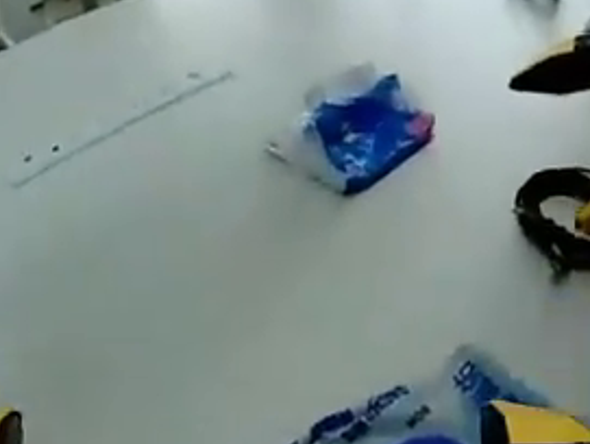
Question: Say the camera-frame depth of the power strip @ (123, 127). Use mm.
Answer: 466 millimeters from the camera.

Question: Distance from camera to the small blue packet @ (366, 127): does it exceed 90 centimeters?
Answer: no

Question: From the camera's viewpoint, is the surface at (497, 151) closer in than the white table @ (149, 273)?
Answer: no

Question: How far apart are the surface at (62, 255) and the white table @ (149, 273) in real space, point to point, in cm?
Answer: Somewhere around 8 centimeters.

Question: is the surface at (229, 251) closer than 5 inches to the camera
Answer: no

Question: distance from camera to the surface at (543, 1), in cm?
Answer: 81 centimeters or so.

